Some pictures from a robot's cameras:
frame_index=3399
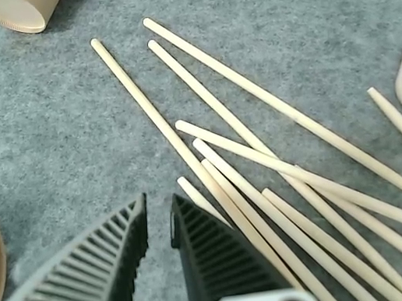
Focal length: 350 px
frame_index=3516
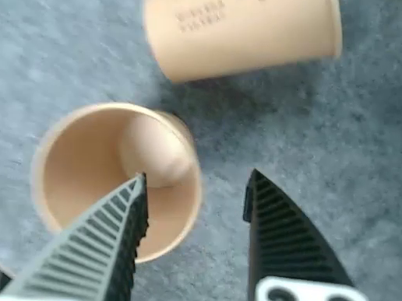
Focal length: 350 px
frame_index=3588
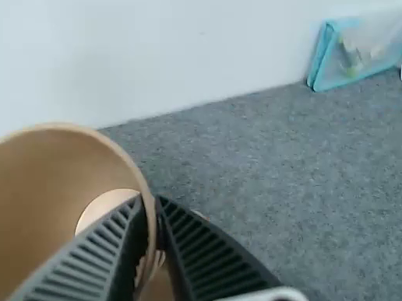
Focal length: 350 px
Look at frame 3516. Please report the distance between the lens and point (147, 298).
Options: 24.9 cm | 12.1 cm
24.9 cm
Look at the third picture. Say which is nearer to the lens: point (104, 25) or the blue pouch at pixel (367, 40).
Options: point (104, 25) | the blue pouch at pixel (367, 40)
point (104, 25)
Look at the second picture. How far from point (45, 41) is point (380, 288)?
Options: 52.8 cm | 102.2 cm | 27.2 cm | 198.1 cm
27.2 cm
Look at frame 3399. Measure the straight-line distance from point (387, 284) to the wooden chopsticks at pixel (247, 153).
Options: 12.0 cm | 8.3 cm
8.3 cm
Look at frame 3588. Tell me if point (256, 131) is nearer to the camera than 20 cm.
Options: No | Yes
No
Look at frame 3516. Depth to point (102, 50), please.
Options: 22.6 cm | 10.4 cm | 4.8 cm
22.6 cm
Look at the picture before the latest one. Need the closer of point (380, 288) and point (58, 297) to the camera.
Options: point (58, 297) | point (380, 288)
point (58, 297)
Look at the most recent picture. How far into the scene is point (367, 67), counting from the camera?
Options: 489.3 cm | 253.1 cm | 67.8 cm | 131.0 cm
67.8 cm
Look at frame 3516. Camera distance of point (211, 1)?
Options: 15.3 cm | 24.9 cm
15.3 cm
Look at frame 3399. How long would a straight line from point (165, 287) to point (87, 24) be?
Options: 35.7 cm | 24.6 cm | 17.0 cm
17.0 cm
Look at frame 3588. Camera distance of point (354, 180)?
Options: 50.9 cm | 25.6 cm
50.9 cm
